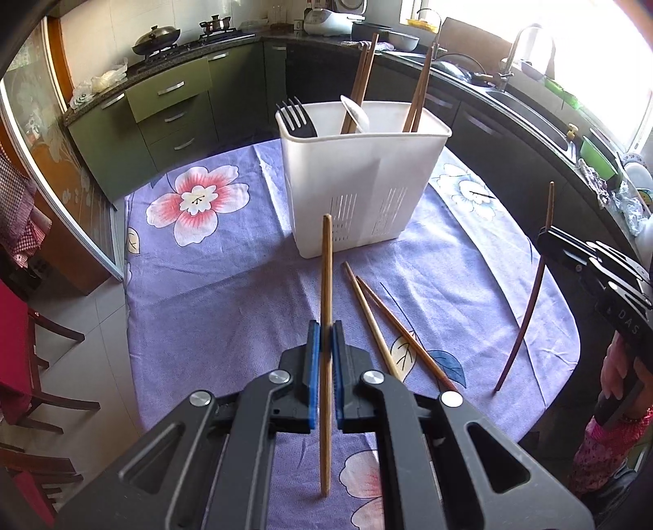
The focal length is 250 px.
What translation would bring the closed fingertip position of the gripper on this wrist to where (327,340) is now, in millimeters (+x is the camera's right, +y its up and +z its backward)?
(2, -2, 9)

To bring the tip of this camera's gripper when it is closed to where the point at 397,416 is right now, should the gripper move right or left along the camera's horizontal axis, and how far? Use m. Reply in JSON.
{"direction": "right", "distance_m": 0.021}

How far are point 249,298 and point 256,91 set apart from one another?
1.690 meters

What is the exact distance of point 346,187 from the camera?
0.673ft

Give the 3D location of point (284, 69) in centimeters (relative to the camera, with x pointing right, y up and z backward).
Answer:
(-23.1, 115.4, -110.8)

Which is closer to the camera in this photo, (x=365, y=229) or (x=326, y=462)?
(x=326, y=462)

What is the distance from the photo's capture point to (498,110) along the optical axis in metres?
0.487

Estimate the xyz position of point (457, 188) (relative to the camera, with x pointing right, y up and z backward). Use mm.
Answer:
(235, 139, -383)

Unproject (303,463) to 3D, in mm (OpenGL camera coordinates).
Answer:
(-19, -182, -180)

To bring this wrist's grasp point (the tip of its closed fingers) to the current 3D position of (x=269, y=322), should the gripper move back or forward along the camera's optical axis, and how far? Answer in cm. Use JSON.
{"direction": "forward", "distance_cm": 12.2}

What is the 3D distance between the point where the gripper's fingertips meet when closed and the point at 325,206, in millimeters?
126

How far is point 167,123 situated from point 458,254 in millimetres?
1645

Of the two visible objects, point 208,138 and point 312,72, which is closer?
point 312,72

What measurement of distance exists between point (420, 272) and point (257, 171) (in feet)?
0.935

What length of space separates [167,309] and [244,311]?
98 millimetres

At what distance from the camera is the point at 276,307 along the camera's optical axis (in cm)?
26.0

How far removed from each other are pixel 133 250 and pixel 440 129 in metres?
0.405

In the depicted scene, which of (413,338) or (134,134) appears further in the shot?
(134,134)

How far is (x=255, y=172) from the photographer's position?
0.368 metres

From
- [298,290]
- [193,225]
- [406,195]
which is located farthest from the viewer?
[193,225]

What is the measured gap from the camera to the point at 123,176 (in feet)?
3.790

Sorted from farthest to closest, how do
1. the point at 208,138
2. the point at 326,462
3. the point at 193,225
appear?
1. the point at 208,138
2. the point at 193,225
3. the point at 326,462

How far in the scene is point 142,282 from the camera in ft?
0.862

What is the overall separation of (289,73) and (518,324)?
1527 millimetres

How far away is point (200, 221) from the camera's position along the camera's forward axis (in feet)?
1.041

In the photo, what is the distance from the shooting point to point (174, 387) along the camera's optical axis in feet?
0.676

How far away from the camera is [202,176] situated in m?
0.366
